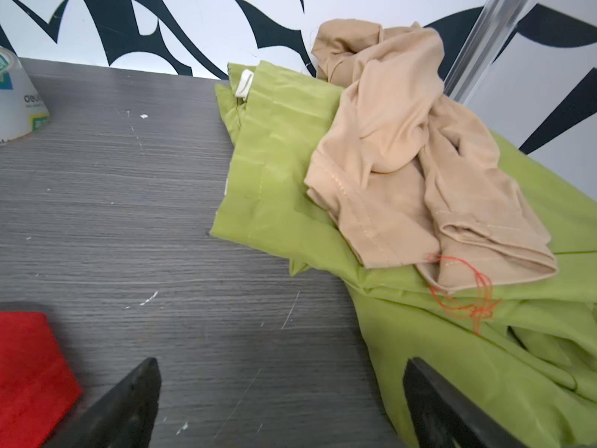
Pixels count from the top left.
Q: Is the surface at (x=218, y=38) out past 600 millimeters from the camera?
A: nope
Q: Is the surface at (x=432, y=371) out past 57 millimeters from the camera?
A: yep
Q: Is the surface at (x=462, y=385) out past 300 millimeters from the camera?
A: nope
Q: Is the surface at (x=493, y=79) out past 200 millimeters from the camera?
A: yep
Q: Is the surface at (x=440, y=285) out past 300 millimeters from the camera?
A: nope
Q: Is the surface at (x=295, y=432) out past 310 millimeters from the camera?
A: nope
